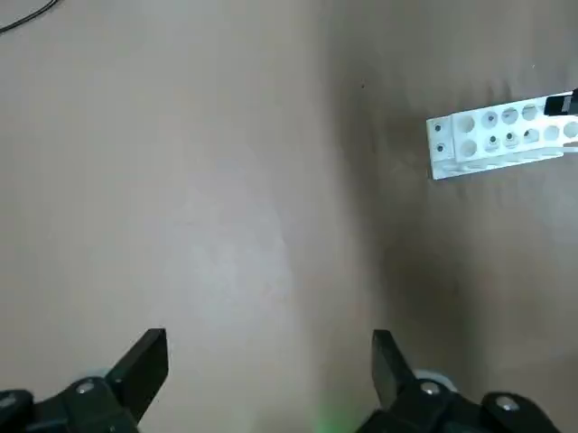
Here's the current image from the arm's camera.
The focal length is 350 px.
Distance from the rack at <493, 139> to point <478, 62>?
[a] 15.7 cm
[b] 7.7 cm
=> [a] 15.7 cm
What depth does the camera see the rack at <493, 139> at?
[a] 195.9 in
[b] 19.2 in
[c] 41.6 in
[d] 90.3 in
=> [b] 19.2 in
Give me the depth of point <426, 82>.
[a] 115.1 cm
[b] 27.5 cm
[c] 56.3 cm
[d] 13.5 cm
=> [c] 56.3 cm
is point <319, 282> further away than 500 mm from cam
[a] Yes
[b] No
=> [a] Yes
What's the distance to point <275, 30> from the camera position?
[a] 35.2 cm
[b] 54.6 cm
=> [b] 54.6 cm
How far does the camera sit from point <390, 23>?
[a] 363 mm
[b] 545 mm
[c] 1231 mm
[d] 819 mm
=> [b] 545 mm
